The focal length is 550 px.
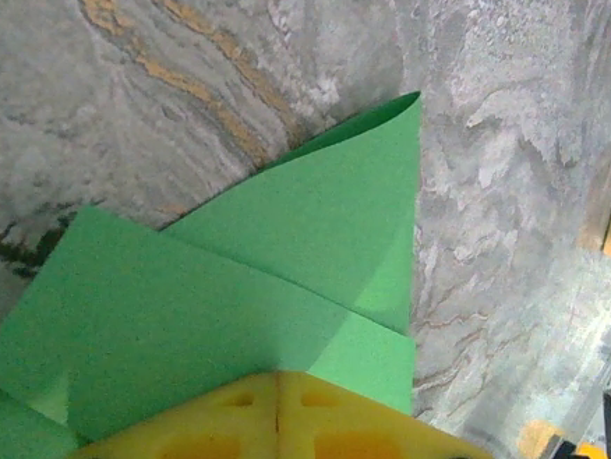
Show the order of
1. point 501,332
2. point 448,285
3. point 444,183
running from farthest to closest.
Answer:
point 501,332
point 448,285
point 444,183

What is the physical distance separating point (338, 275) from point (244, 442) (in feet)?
0.125

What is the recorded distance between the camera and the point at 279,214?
0.271ft

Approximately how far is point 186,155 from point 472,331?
141 millimetres

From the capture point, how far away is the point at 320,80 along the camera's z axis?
81 millimetres

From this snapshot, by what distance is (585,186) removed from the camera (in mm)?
251

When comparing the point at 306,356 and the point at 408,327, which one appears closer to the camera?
the point at 306,356

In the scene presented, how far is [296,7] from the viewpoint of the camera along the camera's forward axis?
72 mm

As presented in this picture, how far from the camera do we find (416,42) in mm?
99

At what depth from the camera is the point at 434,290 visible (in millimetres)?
144

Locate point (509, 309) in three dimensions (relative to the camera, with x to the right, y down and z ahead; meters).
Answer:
(0.075, 0.029, 0.210)

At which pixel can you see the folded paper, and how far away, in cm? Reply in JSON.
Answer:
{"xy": [229, 296], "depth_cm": 7.9}

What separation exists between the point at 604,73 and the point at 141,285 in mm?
212

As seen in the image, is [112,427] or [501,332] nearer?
[112,427]

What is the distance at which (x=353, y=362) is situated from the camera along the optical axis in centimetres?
11.2

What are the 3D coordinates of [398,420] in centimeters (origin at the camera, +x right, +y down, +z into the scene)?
(1.2, 2.5, 7.5)

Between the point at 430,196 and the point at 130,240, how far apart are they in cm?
7.9

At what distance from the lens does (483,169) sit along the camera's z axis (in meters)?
0.144
